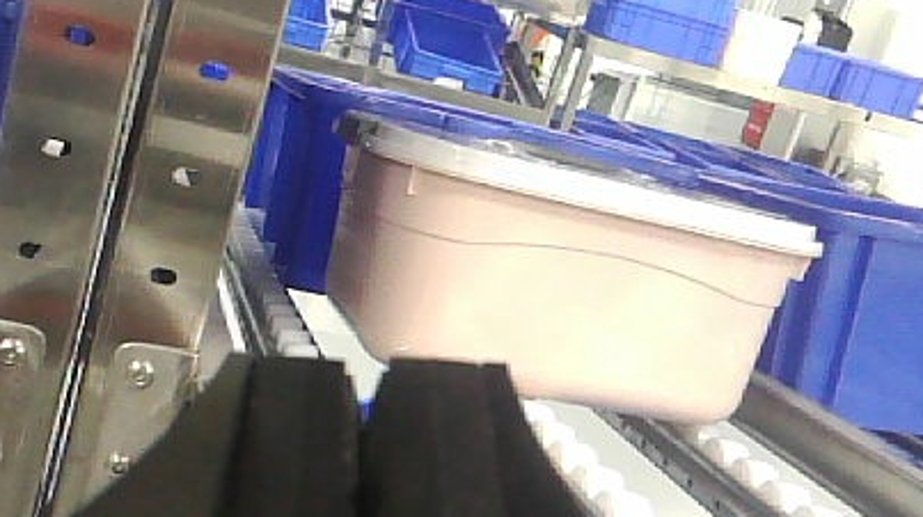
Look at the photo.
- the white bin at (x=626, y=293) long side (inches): 11.2
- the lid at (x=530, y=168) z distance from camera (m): 0.631
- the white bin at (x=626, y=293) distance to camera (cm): 68.8
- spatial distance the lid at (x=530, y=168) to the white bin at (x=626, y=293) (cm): 11.6
